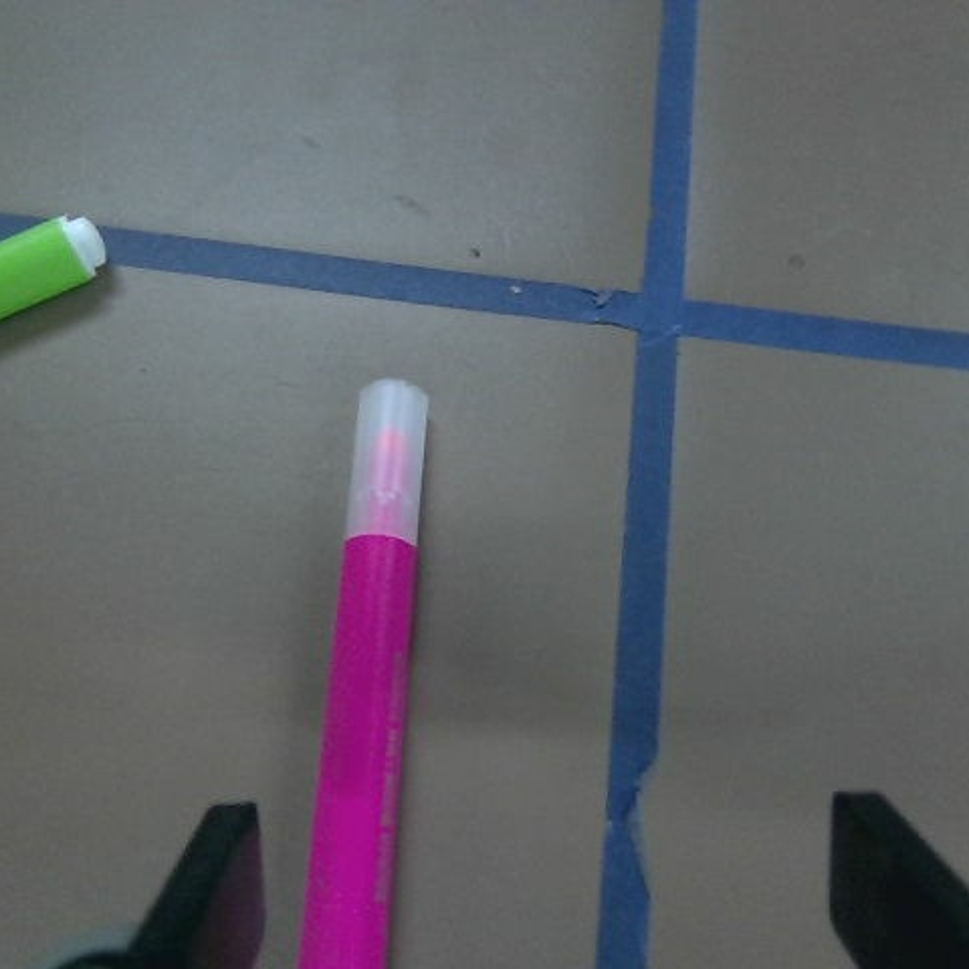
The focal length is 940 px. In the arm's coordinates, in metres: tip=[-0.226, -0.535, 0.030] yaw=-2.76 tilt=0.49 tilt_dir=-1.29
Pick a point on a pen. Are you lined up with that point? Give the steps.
Pen: at (356, 808)
Spot straight below the gripper: (522, 827)
Offset right in the image ~ -0.033 m
Offset up in the image ~ 0.004 m
Image right, in the arm's axes = (cos(yaw), sin(yaw)) = (cos(-2.76), sin(-2.76)) = (-0.928, -0.372)
Image up, in the arm's axes = (-sin(yaw), cos(yaw)) = (0.372, -0.928)
Move = offset right * image right + offset up * image up = -0.033 * (-0.928, -0.372) + 0.004 * (0.372, -0.928) = (0.032, 0.009) m
Goal = tip + move = (-0.226, -0.535) + (0.032, 0.009) = (-0.194, -0.526) m
Length of the move = sqrt(0.032**2 + 0.009**2) = 0.033 m
Lined up (within 0.02 m)? 0.033 >= 0.02, so no
